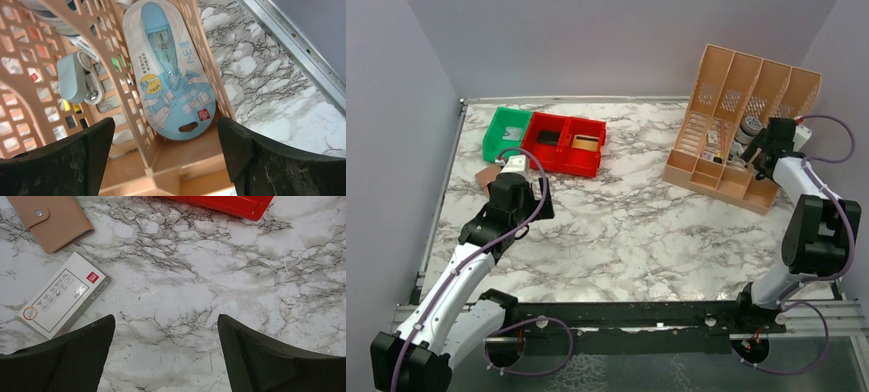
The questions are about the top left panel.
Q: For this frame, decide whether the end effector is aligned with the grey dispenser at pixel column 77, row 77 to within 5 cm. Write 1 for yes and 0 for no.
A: 0
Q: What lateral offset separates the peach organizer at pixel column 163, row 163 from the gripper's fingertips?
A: 0.3 cm left
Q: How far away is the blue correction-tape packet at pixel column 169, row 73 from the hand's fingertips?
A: roughly 6.4 cm
